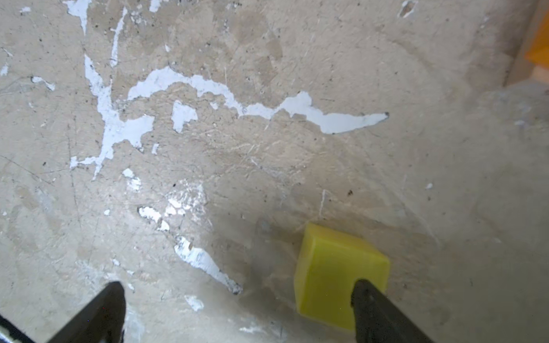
In the real scene, the spot at (107,138) and the spot at (407,189) are separated by 16.6 cm, point to point.
From the lens, the spot at (407,189) is about 14.2 cm away.
The real-world distance between the spot at (190,302) and the spot at (349,214) is approximately 9.6 cm.
The range from the camera to the spot at (349,214) is 14.3 cm.
The spot at (90,31) and the spot at (317,58) are 13.7 cm apart.
The spot at (190,302) lies at roughly 14.5 cm from the camera.
The spot at (440,139) has a depth from the camera of 14.2 cm.
The spot at (317,58) sits 14.1 cm from the camera.
